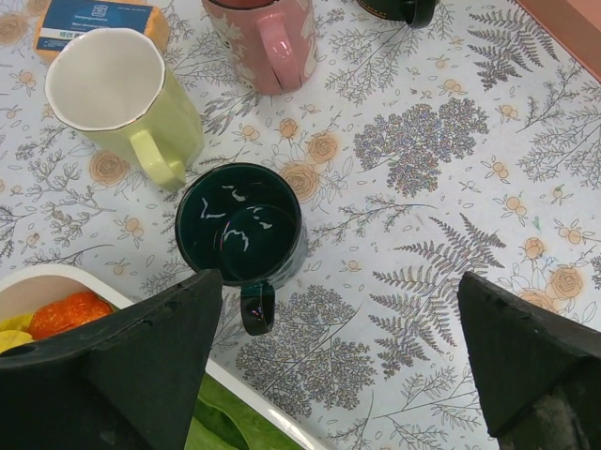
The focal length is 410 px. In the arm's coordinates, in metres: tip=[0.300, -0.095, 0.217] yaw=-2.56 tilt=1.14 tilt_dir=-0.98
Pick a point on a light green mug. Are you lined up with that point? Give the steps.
Light green mug: at (115, 94)
Going straight down, the gripper lands at: (347, 314)
Error right in the picture ~ -0.179 m
Error up in the picture ~ 0.166 m
Picture right, in the arm's axes = (cos(yaw), sin(yaw)) = (cos(-2.56), sin(-2.56)) = (-0.836, -0.549)
Picture up, in the arm's axes = (-sin(yaw), cos(yaw)) = (0.549, -0.836)
Move = error right * picture right + error up * picture up = -0.179 * (-0.836, -0.549) + 0.166 * (0.549, -0.836) = (0.241, -0.041) m
Target = tip + move = (0.300, -0.095) + (0.241, -0.041) = (0.541, -0.136) m
Distance to move = sqrt(0.241**2 + (-0.041)**2) = 0.244 m
Lined up (within 0.02 m)? 0.244 >= 0.02, so no
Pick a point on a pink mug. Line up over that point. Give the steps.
Pink mug: at (267, 33)
Going straight down, the gripper lands at: (347, 314)
Error right in the picture ~ -0.053 m
Error up in the picture ~ 0.188 m
Picture right, in the arm's axes = (cos(yaw), sin(yaw)) = (cos(-2.56), sin(-2.56)) = (-0.836, -0.549)
Picture up, in the arm's axes = (-sin(yaw), cos(yaw)) = (0.549, -0.836)
Move = error right * picture right + error up * picture up = -0.053 * (-0.836, -0.549) + 0.188 * (0.549, -0.836) = (0.148, -0.128) m
Target = tip + move = (0.300, -0.095) + (0.148, -0.128) = (0.448, -0.223) m
Distance to move = sqrt(0.148**2 + (-0.128)**2) = 0.196 m
Already lined up (within 0.02 m)? 0.196 >= 0.02, so no
